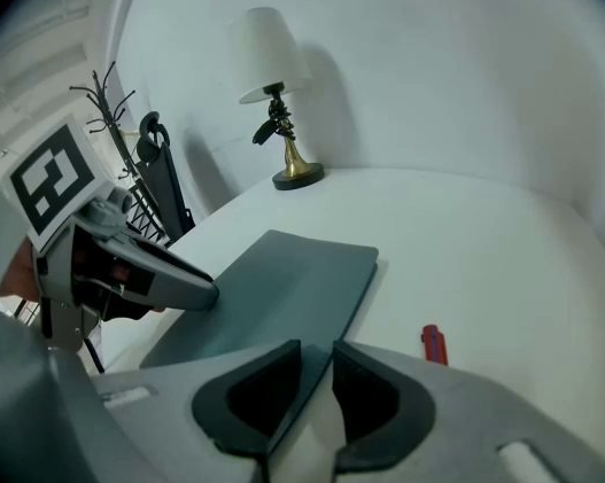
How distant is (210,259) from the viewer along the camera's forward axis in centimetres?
25.8

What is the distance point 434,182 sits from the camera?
0.882 ft

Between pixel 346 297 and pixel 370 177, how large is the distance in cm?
30.3

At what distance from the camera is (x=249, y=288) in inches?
6.31

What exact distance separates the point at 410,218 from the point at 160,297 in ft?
0.92

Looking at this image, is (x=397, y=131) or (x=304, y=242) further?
(x=397, y=131)

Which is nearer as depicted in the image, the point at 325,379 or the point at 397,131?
the point at 325,379

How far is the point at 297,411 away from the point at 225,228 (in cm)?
31.7

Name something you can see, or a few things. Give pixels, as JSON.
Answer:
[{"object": "white shade", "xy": [263, 54]}]

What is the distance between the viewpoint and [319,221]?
257 mm

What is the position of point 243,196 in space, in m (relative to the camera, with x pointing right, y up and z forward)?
(-0.158, 0.121, 0.456)

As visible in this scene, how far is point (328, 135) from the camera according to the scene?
15.97 inches

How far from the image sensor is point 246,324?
0.14m

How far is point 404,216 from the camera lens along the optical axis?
0.21m

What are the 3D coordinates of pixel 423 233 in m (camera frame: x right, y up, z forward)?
(0.145, 0.011, 0.182)

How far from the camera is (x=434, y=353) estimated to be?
8.4 centimetres

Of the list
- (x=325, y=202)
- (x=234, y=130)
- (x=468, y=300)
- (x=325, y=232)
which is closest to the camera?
(x=468, y=300)

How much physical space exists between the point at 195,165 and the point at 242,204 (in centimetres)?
75.0
